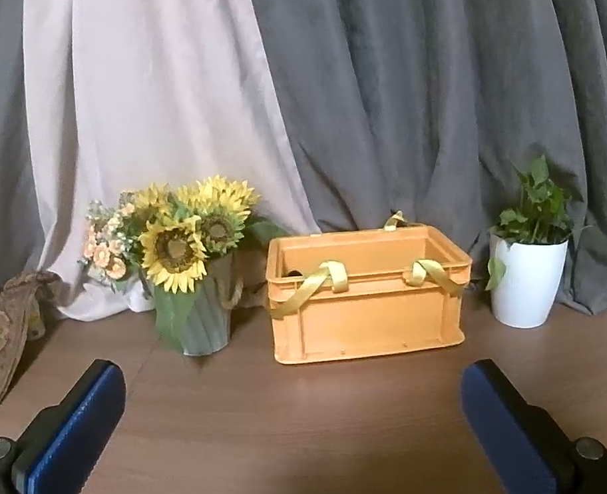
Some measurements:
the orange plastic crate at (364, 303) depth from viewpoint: 557 mm
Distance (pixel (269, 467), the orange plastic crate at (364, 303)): 256 mm
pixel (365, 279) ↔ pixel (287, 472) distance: 267 mm
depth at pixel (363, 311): 563 mm
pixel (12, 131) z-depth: 636 mm
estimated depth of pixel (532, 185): 591 mm
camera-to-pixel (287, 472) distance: 391 mm
